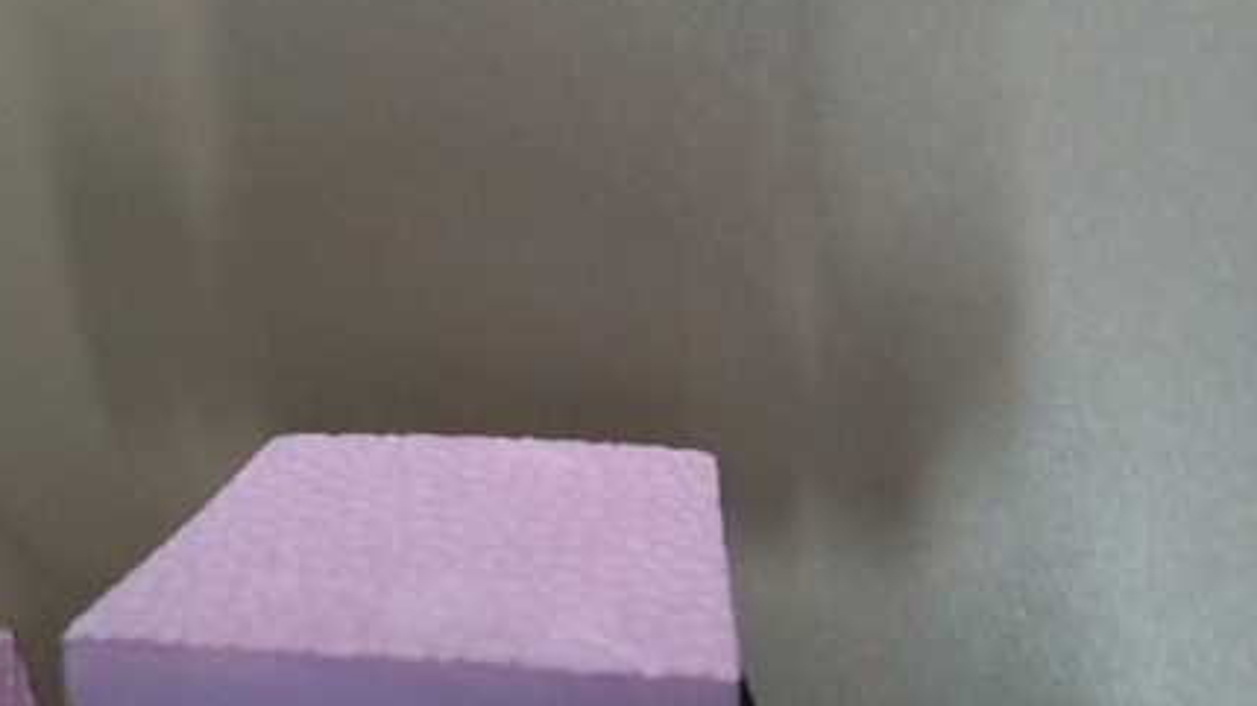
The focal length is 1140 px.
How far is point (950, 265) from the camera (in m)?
0.153
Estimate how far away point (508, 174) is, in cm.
16.7
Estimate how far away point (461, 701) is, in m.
0.095
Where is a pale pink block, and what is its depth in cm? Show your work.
Location: (405, 704)
Edges: (71, 701), (736, 701)
Span in pixels = 736 − 71 = 665 px
True span ≈ 5.9 cm
Distance from the camera = focal length × true span ÷ span in pixels = 1140 × 5.9 ÷ 665 = 10.1 cm
